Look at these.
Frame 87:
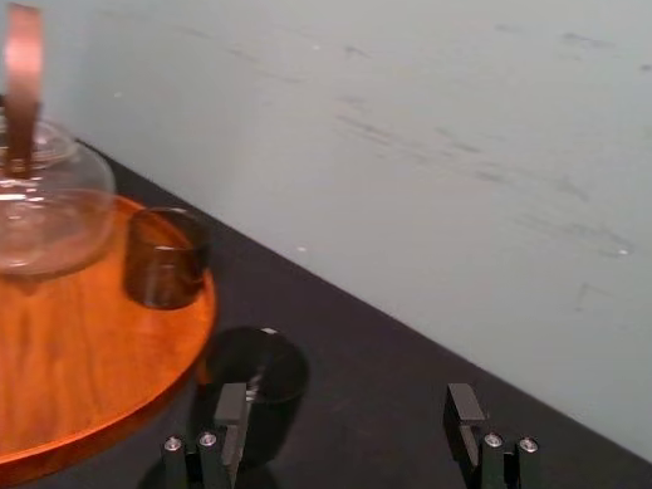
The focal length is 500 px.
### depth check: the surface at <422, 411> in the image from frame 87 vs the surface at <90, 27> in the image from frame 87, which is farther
My answer is the surface at <90, 27> in the image from frame 87.

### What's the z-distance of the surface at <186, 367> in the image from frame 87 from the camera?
Somewhere near 0.338 metres.

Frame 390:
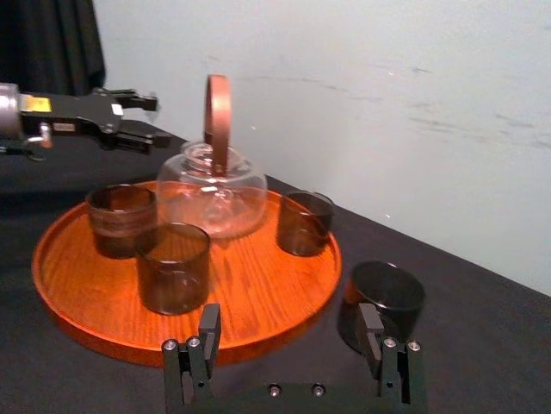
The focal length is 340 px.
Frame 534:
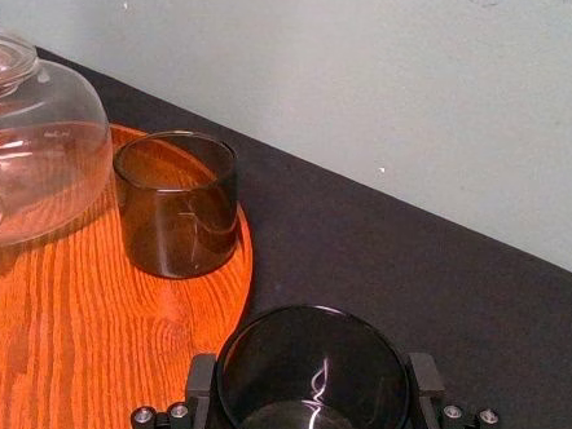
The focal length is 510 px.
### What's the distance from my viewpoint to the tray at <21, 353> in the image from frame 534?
The tray at <21, 353> in the image from frame 534 sits about 0.238 metres away.

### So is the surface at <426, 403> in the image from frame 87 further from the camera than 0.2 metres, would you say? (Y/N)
Y

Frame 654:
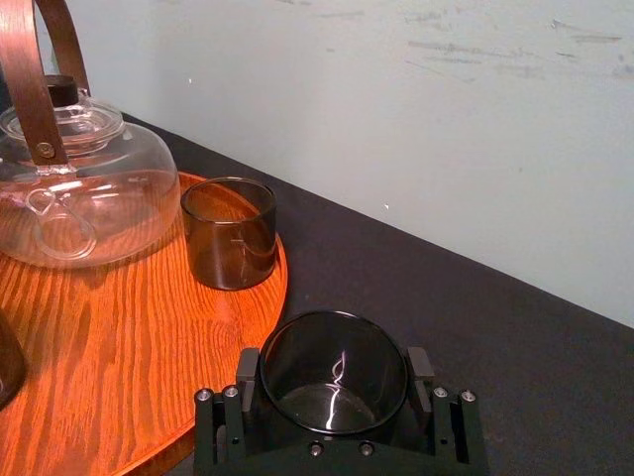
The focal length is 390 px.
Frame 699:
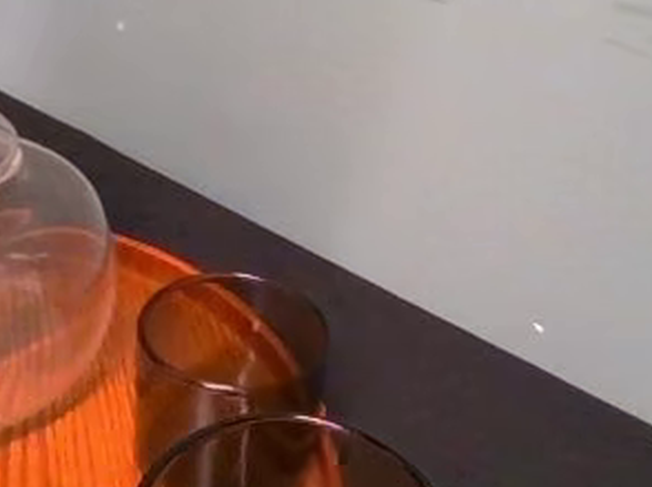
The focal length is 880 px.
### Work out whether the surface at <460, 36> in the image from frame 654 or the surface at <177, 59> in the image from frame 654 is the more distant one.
The surface at <177, 59> in the image from frame 654, by depth.

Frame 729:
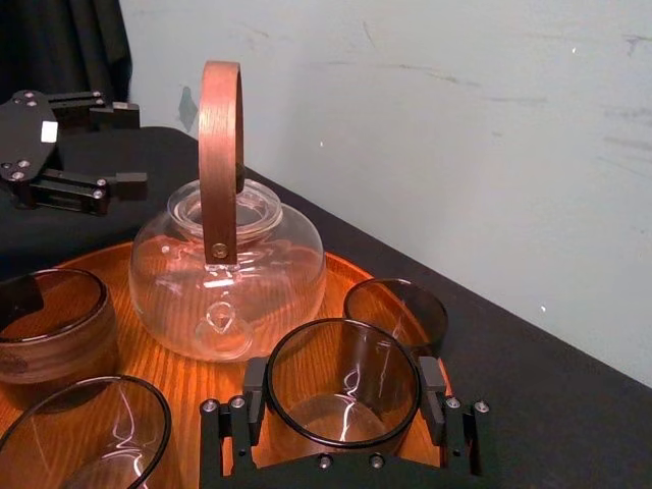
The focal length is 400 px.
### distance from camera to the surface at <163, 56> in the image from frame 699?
That's 0.512 metres.

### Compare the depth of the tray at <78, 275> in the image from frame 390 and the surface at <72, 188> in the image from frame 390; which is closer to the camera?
That's the tray at <78, 275> in the image from frame 390.

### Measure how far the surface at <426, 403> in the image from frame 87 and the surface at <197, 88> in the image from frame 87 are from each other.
They're about 0.401 metres apart.

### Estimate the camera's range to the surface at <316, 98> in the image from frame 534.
0.403 metres, roughly.

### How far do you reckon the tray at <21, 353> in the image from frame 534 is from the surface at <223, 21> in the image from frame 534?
The distance is about 0.305 metres.

